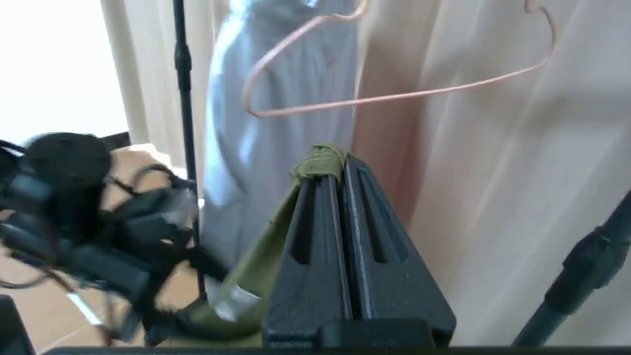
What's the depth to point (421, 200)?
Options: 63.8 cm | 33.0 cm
63.8 cm
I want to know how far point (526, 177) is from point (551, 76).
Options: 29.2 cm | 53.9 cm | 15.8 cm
15.8 cm
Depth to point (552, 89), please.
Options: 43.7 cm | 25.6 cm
43.7 cm
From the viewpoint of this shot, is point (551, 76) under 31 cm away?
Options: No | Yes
No
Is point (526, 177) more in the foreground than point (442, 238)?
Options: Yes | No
Yes
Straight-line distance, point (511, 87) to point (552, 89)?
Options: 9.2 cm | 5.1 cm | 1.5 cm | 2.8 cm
5.1 cm
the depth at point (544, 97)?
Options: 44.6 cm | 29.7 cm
44.6 cm
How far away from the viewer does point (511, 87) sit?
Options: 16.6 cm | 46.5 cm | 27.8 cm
46.5 cm
